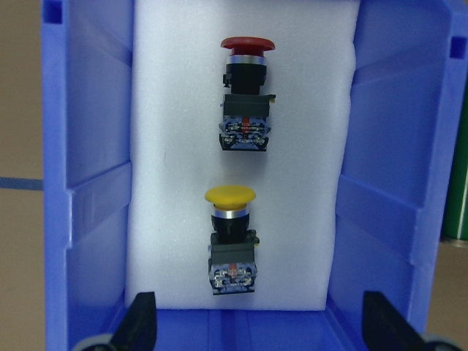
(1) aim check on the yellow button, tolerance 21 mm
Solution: No.
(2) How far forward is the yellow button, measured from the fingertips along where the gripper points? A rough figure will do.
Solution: ~93 mm.
